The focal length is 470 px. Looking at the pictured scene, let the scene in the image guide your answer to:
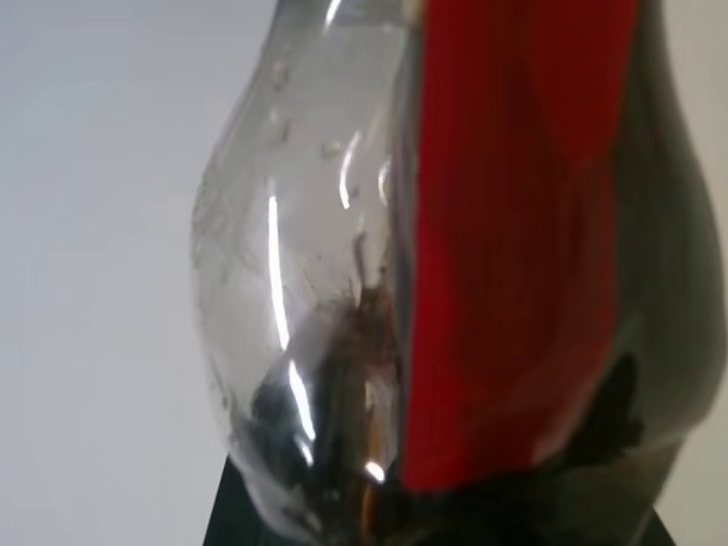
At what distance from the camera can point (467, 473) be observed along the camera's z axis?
0.266 ft

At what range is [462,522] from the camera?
0.204ft

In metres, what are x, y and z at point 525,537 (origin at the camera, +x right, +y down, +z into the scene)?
(0.020, 0.033, 0.057)

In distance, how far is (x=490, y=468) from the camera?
85 mm

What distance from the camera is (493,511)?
0.06 metres

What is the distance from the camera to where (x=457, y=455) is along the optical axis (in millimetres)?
92

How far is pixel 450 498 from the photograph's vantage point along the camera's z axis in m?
0.06

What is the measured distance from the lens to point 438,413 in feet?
0.43

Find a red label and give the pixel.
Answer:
[515, 223]

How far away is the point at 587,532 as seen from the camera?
0.183 feet

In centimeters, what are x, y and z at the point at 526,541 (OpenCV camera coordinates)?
(2.0, 3.3, 5.7)
